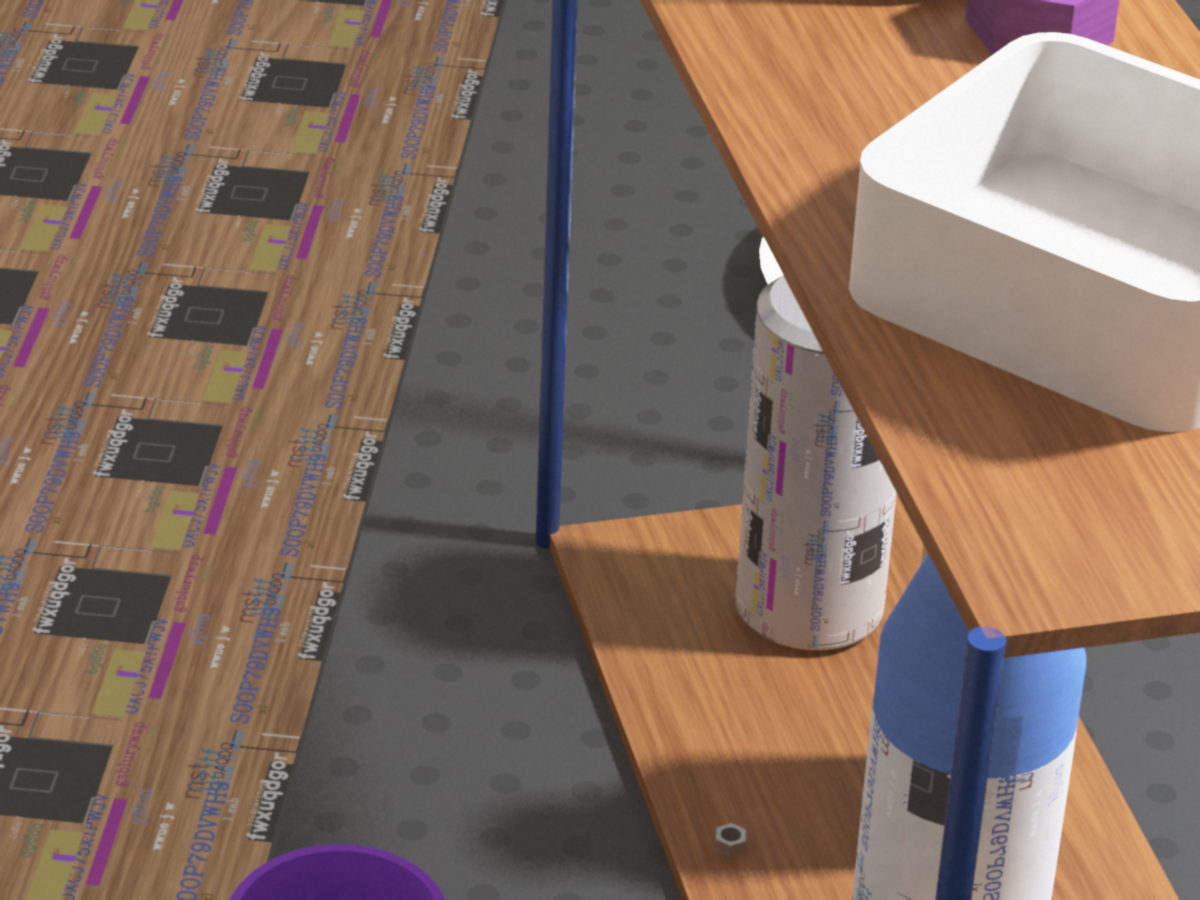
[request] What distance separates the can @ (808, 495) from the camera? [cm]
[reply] 117.5 cm.
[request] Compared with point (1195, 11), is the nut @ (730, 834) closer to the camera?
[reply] Yes.
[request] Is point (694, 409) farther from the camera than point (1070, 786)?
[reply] Yes.
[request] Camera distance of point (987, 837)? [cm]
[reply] 100.6 cm.
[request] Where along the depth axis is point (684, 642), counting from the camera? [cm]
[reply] 122.1 cm.
